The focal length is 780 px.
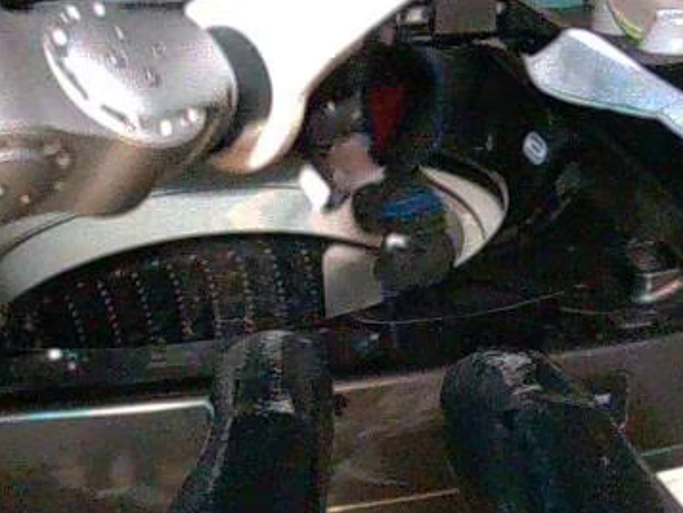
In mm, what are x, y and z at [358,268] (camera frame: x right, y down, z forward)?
(16, 12, 756)

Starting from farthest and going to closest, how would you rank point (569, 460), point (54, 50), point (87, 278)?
point (87, 278) → point (54, 50) → point (569, 460)

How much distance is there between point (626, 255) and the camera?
33.4 cm

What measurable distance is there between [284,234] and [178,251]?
0.355 feet

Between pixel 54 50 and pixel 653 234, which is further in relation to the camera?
pixel 653 234

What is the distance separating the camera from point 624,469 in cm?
7.0

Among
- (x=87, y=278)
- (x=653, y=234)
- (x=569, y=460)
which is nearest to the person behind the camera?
(x=569, y=460)

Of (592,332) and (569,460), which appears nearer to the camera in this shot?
(569,460)

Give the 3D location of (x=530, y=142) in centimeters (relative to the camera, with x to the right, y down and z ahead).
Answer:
(11.4, -6.9, 47.6)

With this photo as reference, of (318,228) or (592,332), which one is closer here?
(592,332)

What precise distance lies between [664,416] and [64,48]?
24.0 centimetres

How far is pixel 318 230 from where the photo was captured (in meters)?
0.769

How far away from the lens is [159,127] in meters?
0.226

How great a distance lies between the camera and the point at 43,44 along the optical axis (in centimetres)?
21.2

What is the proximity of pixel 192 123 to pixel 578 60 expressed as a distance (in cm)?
27.5

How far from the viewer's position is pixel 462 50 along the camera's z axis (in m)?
0.579

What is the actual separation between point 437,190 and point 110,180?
38.4 centimetres

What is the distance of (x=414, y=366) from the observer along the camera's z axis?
0.277 meters

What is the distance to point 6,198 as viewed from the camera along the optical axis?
0.203 meters

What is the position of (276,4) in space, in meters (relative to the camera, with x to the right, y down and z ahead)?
(-0.021, -0.081, 0.257)

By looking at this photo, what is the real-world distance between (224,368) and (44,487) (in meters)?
0.227

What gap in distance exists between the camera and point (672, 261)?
1.040 feet

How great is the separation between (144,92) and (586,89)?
0.878 ft
